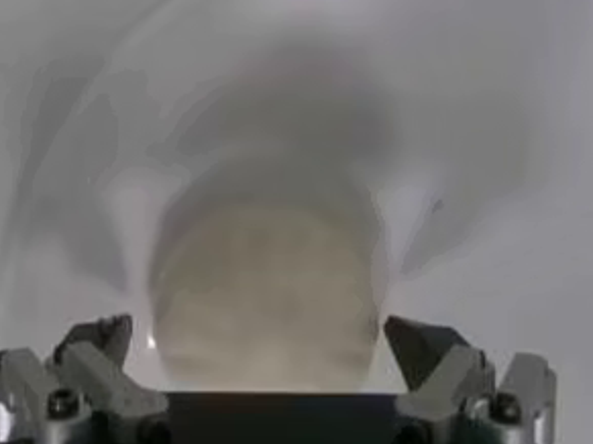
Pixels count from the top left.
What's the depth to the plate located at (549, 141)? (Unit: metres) approximately 0.265 metres
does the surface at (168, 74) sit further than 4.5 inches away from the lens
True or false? true
